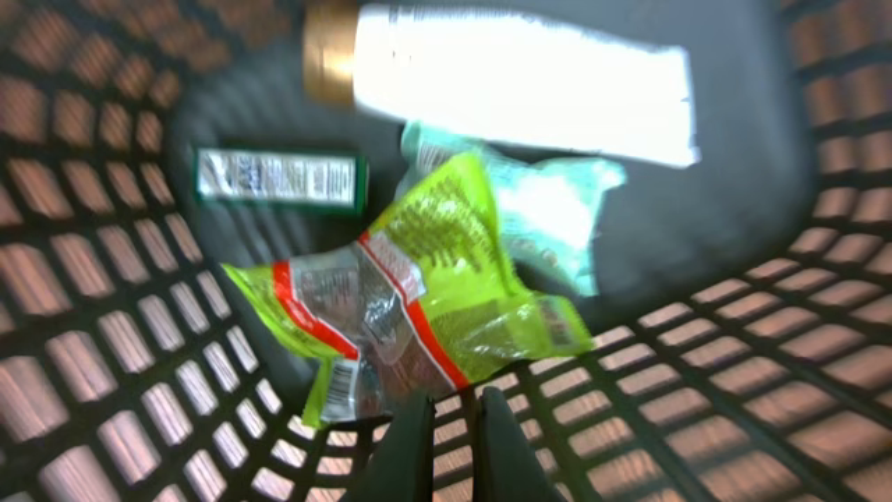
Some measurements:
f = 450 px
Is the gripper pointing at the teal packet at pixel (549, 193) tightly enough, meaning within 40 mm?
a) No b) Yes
a) No
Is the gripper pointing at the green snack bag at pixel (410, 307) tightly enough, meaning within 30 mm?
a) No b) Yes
a) No
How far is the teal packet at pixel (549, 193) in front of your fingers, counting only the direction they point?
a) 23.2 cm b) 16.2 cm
b) 16.2 cm
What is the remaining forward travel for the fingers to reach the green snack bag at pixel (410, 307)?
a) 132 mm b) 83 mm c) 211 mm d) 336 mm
a) 132 mm
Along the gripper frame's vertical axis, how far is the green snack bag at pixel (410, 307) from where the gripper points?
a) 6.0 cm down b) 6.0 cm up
a) 6.0 cm down
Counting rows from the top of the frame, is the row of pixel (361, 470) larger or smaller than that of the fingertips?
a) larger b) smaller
a) larger
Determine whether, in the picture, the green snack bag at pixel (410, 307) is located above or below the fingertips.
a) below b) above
b) above
